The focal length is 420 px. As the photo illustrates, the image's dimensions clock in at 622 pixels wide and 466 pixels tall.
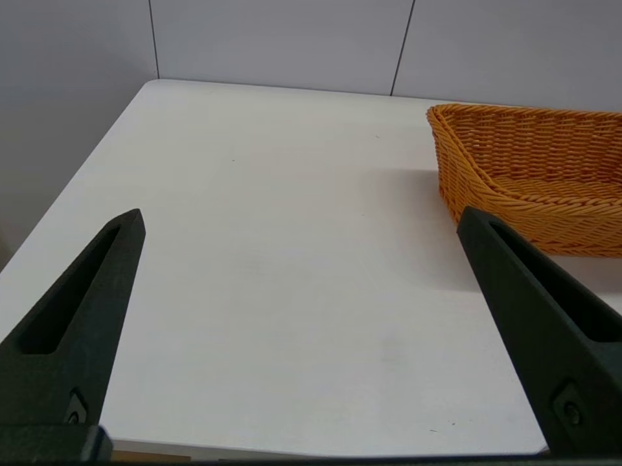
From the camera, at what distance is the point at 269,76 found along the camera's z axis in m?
0.697

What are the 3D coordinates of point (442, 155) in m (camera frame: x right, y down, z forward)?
(0.140, -0.083, 0.460)

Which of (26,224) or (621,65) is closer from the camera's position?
(621,65)

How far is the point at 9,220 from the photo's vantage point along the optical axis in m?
0.885

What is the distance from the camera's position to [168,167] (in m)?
0.488

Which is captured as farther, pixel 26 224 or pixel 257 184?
pixel 26 224

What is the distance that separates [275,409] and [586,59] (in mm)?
756

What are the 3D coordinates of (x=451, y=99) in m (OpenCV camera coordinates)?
(0.244, -0.232, 0.752)

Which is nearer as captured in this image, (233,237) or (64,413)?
(64,413)

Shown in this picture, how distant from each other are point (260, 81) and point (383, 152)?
263 mm

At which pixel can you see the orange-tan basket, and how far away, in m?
(563, 178), 0.552 m

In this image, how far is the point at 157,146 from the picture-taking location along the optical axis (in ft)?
1.706

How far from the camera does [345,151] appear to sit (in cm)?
56.9

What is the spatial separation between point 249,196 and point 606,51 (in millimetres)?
646

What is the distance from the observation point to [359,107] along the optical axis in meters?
0.683

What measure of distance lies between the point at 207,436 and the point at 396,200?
0.333 metres

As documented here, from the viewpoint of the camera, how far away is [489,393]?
31.9cm

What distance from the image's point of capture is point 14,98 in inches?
27.37
